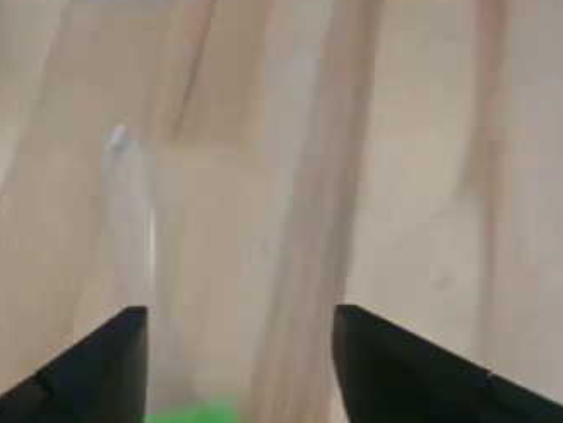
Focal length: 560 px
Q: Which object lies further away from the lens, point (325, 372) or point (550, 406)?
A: The more distant is point (325, 372).
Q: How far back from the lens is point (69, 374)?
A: Looks like 70 mm.
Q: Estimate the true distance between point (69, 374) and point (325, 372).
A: 126 mm or so.
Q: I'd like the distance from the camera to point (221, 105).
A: The depth is 224 mm.
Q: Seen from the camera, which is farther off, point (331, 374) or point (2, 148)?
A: Farther: point (2, 148)
